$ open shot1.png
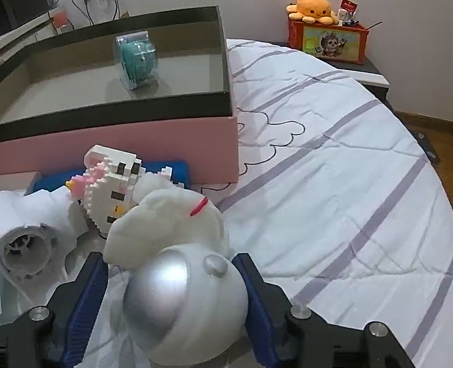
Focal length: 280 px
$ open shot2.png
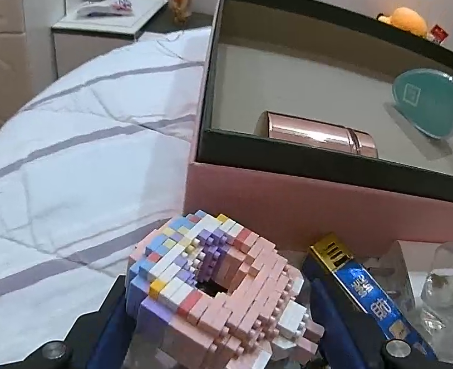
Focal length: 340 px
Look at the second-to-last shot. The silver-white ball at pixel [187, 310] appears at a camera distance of 7.8 cm.
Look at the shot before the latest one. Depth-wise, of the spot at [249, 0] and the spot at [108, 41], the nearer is the spot at [108, 41].
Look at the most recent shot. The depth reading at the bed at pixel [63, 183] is 15.6 cm.
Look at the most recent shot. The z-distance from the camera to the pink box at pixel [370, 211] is 13.8 cm.
